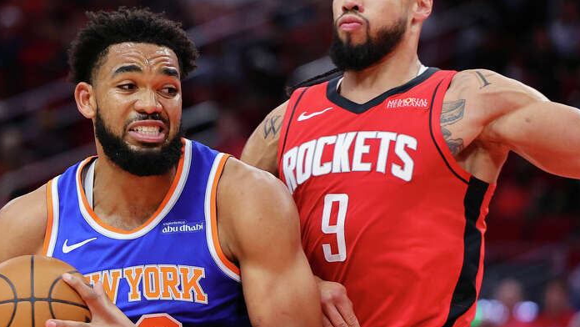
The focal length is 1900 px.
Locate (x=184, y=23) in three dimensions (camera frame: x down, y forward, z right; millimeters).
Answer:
(-1943, 26513, -1467)

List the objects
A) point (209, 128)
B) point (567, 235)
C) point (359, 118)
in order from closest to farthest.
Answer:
point (359, 118), point (567, 235), point (209, 128)

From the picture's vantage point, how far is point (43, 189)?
7.61 m

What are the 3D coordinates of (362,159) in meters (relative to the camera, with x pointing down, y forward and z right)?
(-0.02, 7.70, 0.29)

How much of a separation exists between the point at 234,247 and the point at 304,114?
150 centimetres

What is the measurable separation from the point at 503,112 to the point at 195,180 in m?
1.23

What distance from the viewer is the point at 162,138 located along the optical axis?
278 inches

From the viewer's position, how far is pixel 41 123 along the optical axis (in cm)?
2333

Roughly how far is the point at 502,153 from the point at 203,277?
151cm

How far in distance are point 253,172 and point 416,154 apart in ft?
2.41

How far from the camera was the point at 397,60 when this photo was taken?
8079 millimetres

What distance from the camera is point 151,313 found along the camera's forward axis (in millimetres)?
6835

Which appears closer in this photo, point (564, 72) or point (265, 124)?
point (265, 124)

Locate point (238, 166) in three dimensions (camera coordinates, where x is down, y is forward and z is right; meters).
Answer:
(0.01, 7.34, -0.20)

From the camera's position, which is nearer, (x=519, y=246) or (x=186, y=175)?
(x=186, y=175)

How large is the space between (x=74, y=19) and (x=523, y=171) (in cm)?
804

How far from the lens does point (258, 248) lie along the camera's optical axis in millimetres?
6719

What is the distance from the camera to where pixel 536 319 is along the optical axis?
1757cm

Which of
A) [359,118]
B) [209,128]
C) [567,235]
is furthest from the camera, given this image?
[209,128]

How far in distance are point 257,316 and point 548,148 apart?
4.50 ft

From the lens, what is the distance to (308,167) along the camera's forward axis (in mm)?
7903

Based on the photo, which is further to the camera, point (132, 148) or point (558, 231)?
point (558, 231)

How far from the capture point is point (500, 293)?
59.4 ft
